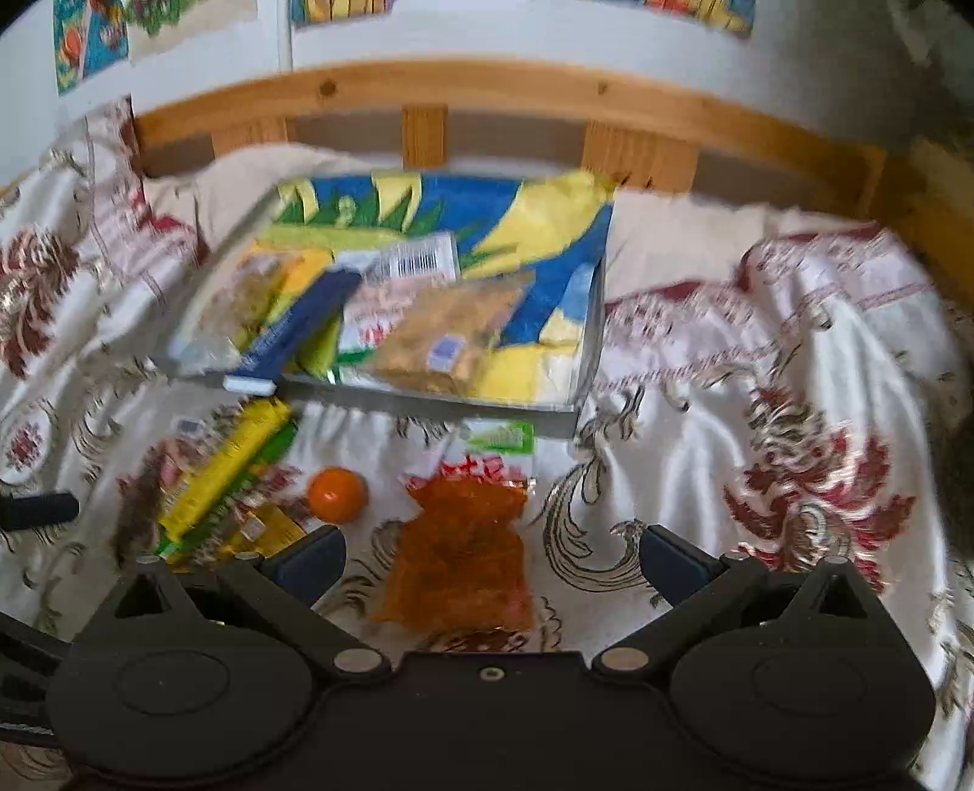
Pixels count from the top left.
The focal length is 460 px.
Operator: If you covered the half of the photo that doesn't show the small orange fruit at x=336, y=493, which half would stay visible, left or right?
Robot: Left
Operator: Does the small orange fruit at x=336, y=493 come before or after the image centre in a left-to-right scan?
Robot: Before
